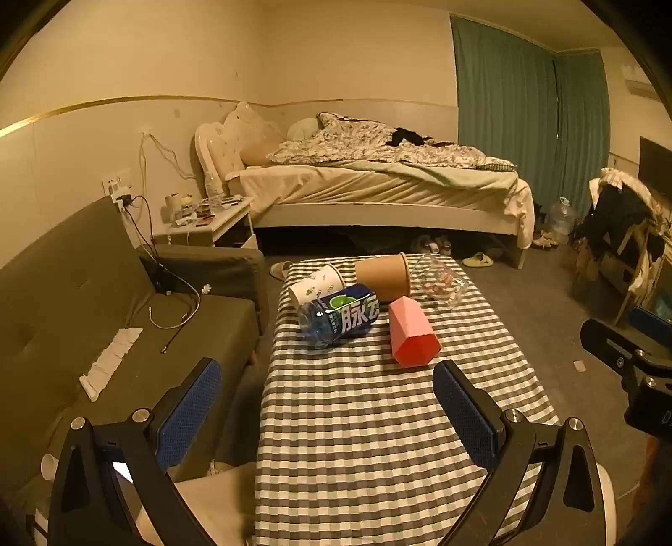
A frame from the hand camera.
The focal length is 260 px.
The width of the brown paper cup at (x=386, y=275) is 0.081 m.
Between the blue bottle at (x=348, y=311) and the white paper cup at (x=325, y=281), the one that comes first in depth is the blue bottle.
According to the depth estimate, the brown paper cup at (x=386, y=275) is 0.412 m from the camera.
